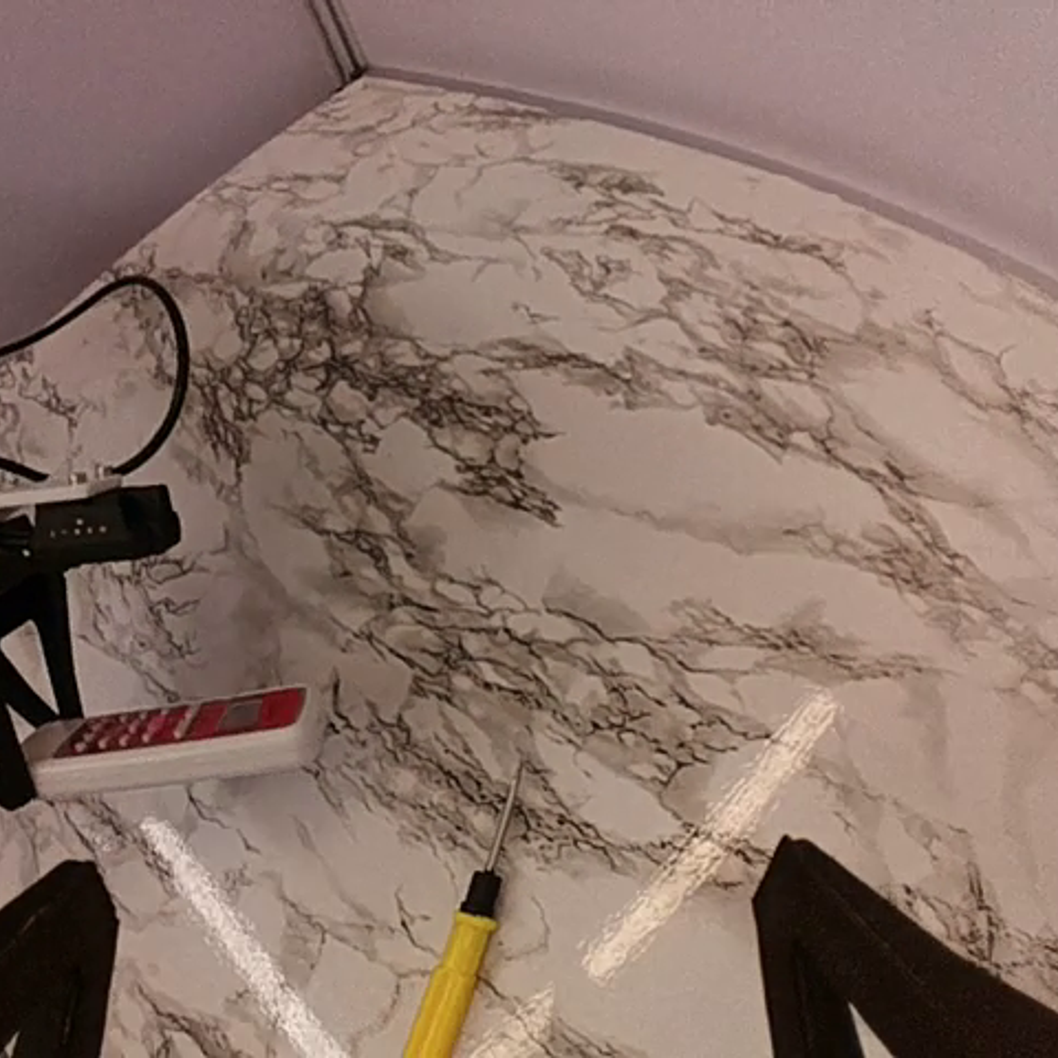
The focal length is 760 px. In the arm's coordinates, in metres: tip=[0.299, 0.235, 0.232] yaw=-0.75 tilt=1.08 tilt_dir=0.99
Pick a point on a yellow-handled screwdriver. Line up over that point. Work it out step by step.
Yellow-handled screwdriver: pixel (450, 990)
Going straight down, the gripper lands at: (590, 943)
Gap right in the image ~ -0.055 m
Gap up in the image ~ -0.017 m
Image right, in the arm's axes = (cos(yaw), sin(yaw)) = (cos(-0.75), sin(-0.75)) = (0.732, -0.682)
Image up, in the arm's axes = (-sin(yaw), cos(yaw)) = (0.682, 0.732)
Move = gap right * image right + gap up * image up = -0.055 * (0.732, -0.682) + (-0.017) * (0.682, 0.732) = (-0.052, 0.025) m
Goal = tip + move = (0.299, 0.235) + (-0.052, 0.025) = (0.247, 0.260) m
Length of the move = sqrt((-0.052)**2 + 0.025**2) = 0.058 m
Lined up to begin with (within 0.02 m)? 0.058 >= 0.02, so no
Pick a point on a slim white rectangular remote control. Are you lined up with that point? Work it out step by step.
Slim white rectangular remote control: pixel (254, 732)
Going straight down, the gripper lands at: (590, 943)
Gap right in the image ~ -0.106 m
Gap up in the image ~ 0.075 m
Image right, in the arm's axes = (cos(yaw), sin(yaw)) = (cos(-0.75), sin(-0.75)) = (0.732, -0.682)
Image up, in the arm's axes = (-sin(yaw), cos(yaw)) = (0.682, 0.732)
Move = gap right * image right + gap up * image up = -0.106 * (0.732, -0.682) + 0.075 * (0.682, 0.732) = (-0.026, 0.127) m
Goal = tip + move = (0.299, 0.235) + (-0.026, 0.127) = (0.273, 0.362) m
Length of the move = sqrt((-0.026)**2 + 0.127**2) = 0.130 m
Lined up (within 0.02 m)? 0.130 >= 0.02, so no
